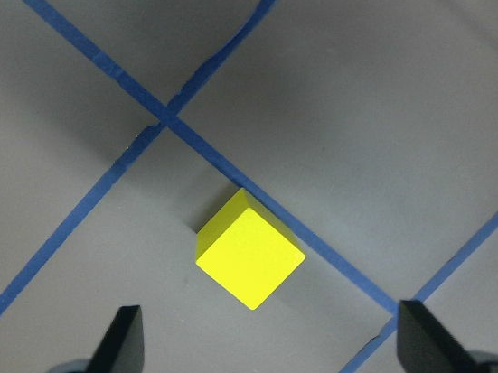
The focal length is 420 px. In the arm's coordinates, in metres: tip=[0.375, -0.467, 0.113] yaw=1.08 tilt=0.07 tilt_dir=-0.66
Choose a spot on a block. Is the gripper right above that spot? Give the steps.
Block: pixel (250, 249)
Where the gripper would land: (258, 231)
Gap right in the picture ~ -0.006 m
Gap up in the picture ~ -0.011 m
Picture right, in the arm's axes = (cos(yaw), sin(yaw)) = (cos(1.08), sin(1.08)) = (0.471, 0.882)
Picture up, in the arm's axes = (-sin(yaw), cos(yaw)) = (-0.882, 0.471)
Move = gap right * picture right + gap up * picture up = -0.006 * (0.471, 0.882) + (-0.011) * (-0.882, 0.471) = (0.007, -0.010) m
New position = tip + move = (0.375, -0.467) + (0.007, -0.010) = (0.382, -0.477) m
Length of the move = sqrt(0.007**2 + (-0.010)**2) = 0.012 m
Lined up (within 0.02 m)? 0.012 < 0.02, so yes
